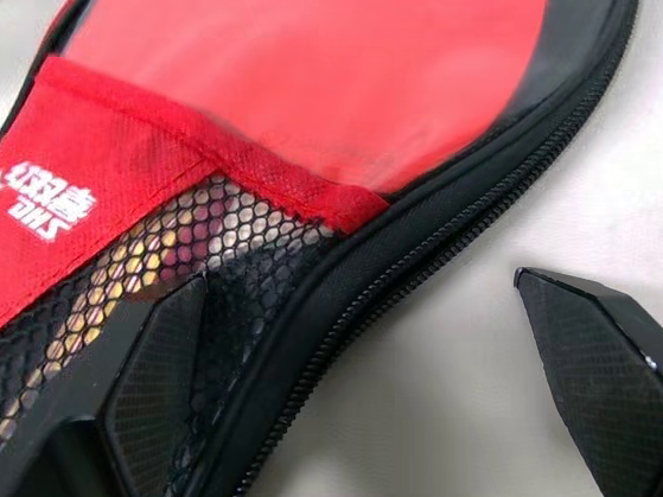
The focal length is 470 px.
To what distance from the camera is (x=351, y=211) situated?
0.313 feet

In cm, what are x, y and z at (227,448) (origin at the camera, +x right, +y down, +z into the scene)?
(-2.0, 3.8, 8.7)

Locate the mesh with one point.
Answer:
(84, 299)

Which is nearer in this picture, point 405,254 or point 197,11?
point 405,254

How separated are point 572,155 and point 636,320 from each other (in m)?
0.055

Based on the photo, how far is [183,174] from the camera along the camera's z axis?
11.3 cm

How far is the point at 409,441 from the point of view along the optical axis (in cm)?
9.9

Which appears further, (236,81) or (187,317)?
(236,81)

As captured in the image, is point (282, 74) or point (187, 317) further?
point (282, 74)

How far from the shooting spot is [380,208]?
0.095m

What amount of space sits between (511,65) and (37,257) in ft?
0.415

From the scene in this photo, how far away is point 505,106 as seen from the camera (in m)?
0.108

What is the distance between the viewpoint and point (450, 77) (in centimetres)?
11.4

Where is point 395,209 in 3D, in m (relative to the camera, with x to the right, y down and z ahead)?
(0.013, -0.008, 0.096)

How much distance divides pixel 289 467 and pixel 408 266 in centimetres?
5.1

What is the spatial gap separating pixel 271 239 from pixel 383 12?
73mm

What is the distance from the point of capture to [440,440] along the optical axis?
0.098 m

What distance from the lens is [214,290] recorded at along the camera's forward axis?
99mm
